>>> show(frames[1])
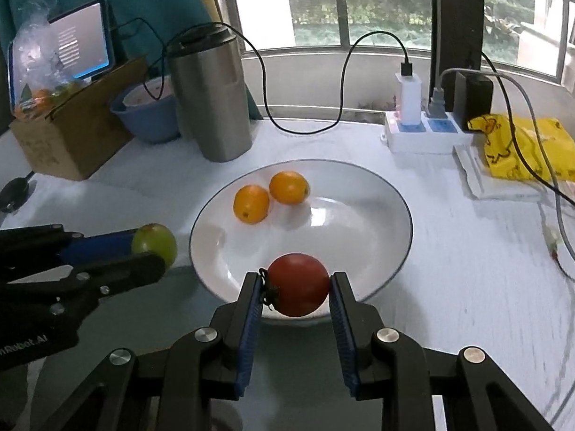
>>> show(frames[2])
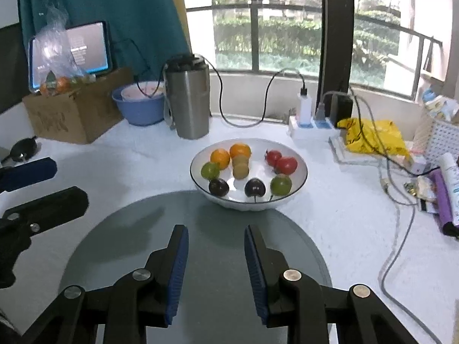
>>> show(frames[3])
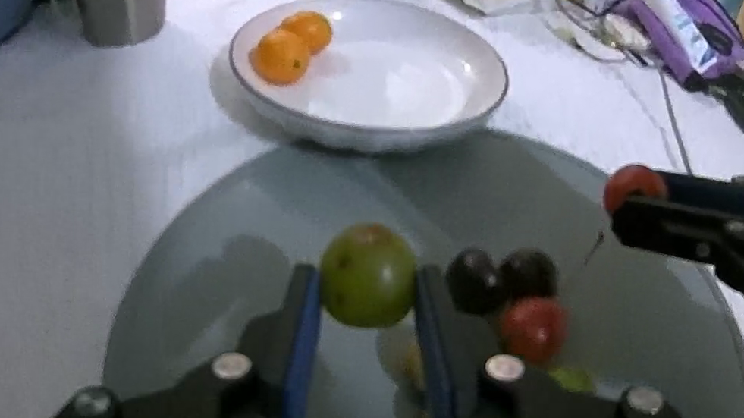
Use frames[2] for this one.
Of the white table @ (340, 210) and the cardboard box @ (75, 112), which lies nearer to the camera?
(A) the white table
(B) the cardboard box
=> A
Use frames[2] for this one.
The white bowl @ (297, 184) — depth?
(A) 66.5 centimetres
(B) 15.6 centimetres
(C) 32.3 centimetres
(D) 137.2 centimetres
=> C
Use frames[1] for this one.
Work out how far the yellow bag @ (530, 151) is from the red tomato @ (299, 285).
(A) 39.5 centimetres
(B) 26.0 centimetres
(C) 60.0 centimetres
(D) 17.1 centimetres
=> B
